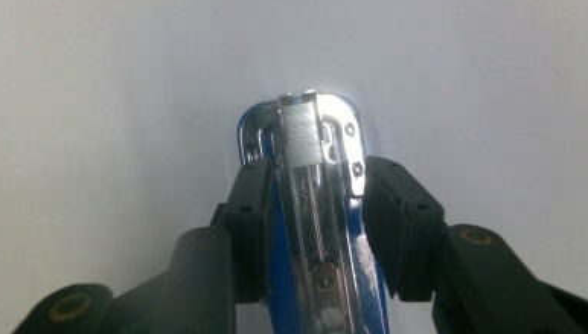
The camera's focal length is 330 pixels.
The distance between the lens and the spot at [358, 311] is 0.13 m.
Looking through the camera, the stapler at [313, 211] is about 0.13 m away.
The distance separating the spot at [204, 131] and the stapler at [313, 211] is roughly 0.07 m.
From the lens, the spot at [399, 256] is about 0.08 m away.
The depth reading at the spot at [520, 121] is 0.16 m.
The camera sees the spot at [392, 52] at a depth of 0.16 m.
